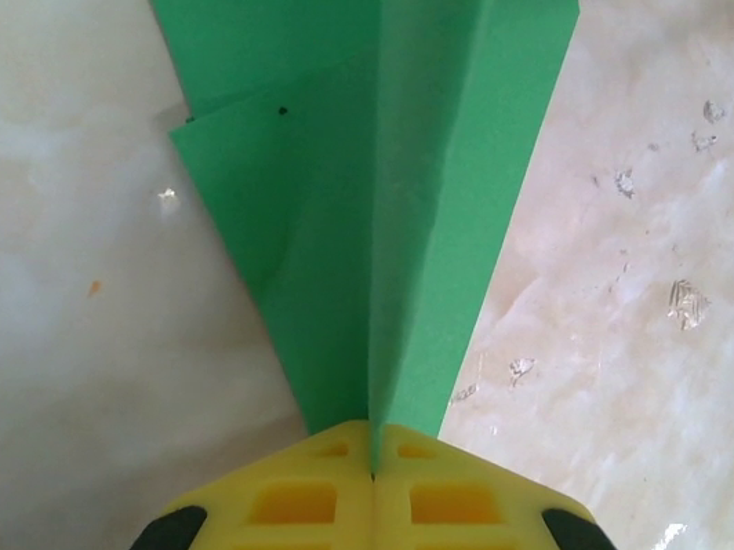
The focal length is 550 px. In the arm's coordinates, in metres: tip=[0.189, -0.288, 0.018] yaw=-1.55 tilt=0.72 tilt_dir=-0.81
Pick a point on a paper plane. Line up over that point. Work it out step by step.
Paper plane: pixel (414, 124)
Going straight down, the gripper lands at: (356, 440)
Gap right in the picture ~ 0.012 m
Gap up in the picture ~ 0.059 m
Picture right, in the arm's axes = (cos(yaw), sin(yaw)) = (cos(-1.55), sin(-1.55)) = (0.021, -1.000)
Picture up, in the arm's axes = (-sin(yaw), cos(yaw)) = (1.000, 0.021)
Move = gap right * picture right + gap up * picture up = 0.012 * (0.021, -1.000) + 0.059 * (1.000, 0.021) = (0.059, -0.011) m
Goal = tip + move = (0.189, -0.288) + (0.059, -0.011) = (0.248, -0.299) m
Distance to move = sqrt(0.059**2 + (-0.011)**2) = 0.060 m
Lined up before moving (within 0.02 m)? 0.060 >= 0.02, so no
